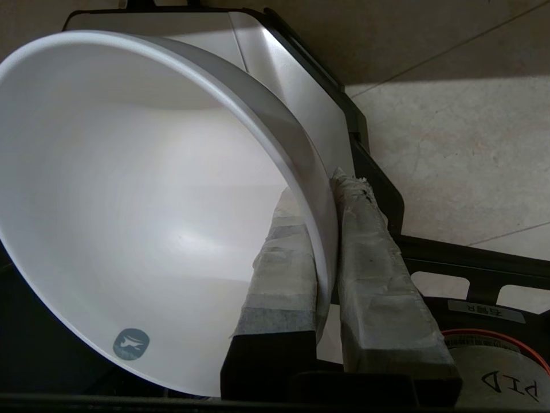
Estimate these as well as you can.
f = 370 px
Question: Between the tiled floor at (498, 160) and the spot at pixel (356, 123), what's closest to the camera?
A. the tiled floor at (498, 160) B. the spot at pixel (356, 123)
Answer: B

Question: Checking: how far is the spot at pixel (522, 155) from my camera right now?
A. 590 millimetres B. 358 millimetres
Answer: A

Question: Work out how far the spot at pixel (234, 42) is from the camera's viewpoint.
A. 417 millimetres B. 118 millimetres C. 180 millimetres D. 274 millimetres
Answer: A

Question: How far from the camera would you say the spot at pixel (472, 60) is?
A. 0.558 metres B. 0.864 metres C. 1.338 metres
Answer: A

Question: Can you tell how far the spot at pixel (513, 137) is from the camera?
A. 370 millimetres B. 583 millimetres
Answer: B

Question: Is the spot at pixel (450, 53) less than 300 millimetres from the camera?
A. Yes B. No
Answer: B

